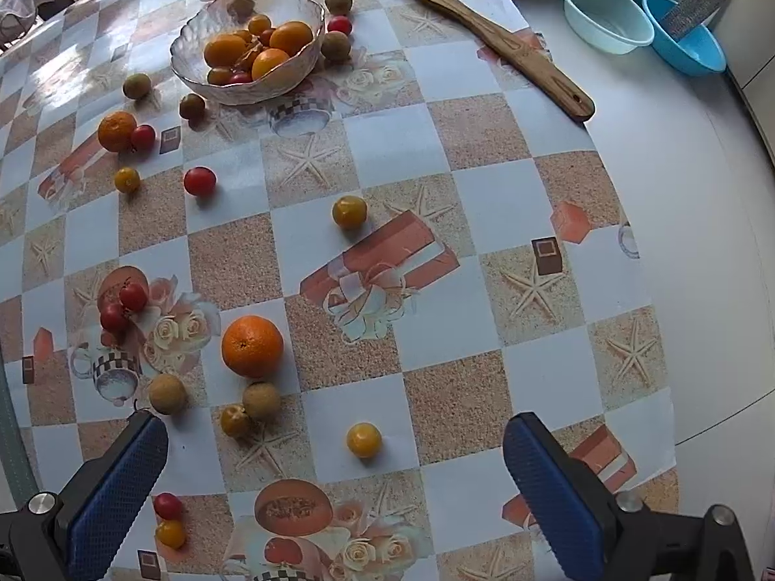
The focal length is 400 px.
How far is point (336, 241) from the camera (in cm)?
26.9
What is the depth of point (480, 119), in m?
0.269
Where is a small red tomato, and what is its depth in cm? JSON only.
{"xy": [200, 180], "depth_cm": 27.3}
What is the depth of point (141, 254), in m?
0.288
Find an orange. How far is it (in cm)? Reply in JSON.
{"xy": [251, 345], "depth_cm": 23.2}
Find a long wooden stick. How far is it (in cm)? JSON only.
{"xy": [576, 103], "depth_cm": 25.0}
